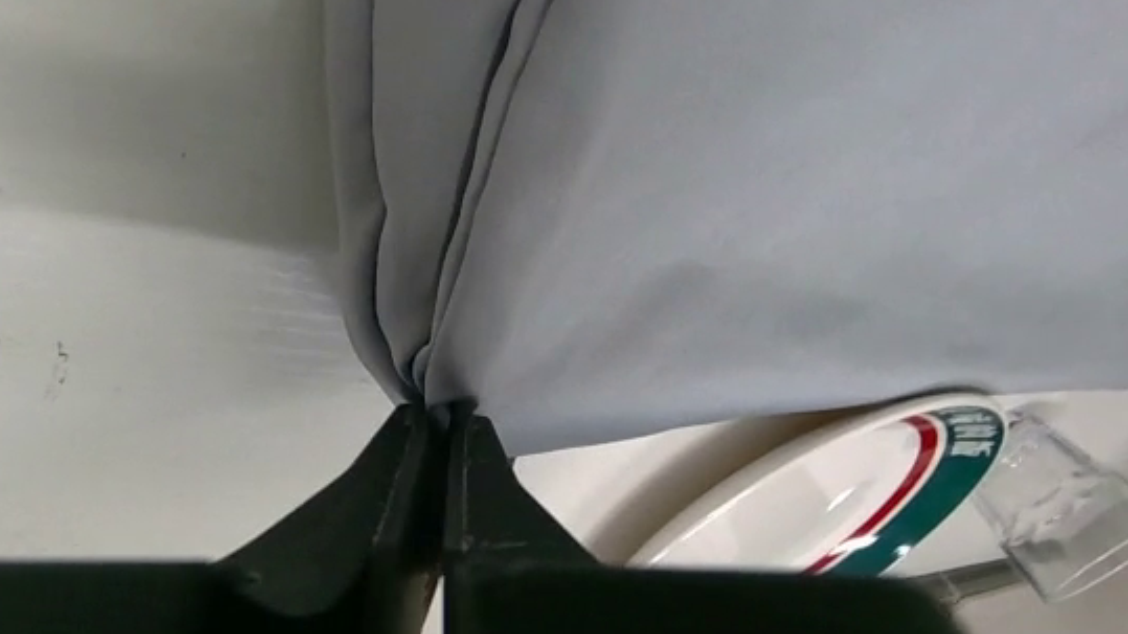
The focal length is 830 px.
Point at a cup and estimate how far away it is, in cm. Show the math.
Location: (1064, 515)
Endpoints: (1018, 568), (1093, 459)
Size in the image = sqrt((1093 - 1018)^2 + (568 - 459)^2) = 132 px
True size ≈ 5.8 cm
Depth = focal length * true size / size in the image = 830 * 5.8 / 132 = 36.5 cm
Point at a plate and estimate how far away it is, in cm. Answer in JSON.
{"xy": [840, 501], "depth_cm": 35.5}
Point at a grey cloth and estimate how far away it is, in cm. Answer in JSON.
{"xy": [798, 151], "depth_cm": 18.6}
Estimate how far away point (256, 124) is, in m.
0.131
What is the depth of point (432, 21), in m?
0.128
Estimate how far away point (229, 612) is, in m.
0.040
